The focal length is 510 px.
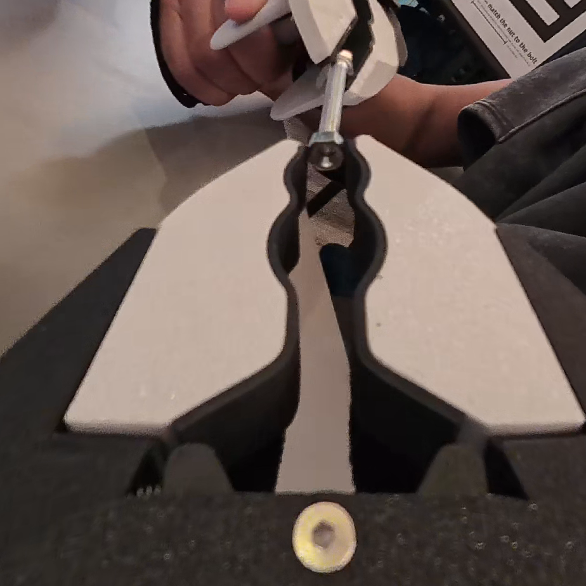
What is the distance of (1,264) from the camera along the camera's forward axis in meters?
0.190

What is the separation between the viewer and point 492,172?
0.416 metres

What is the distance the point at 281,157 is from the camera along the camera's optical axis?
0.366 ft

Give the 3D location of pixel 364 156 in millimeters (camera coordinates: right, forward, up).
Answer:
(16, 110, 32)

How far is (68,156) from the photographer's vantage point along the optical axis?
234mm

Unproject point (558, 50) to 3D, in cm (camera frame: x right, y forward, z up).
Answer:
(38.7, 65.2, 35.3)

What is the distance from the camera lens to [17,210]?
0.205m

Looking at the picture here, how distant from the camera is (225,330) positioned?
0.078 metres

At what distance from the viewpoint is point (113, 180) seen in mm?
245

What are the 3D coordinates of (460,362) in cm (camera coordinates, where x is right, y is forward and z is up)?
(2.3, 7.2, -0.8)

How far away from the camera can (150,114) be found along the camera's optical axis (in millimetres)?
291

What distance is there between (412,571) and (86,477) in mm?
37

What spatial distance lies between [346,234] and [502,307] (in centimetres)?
59.5

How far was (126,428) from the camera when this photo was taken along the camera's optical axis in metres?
0.069
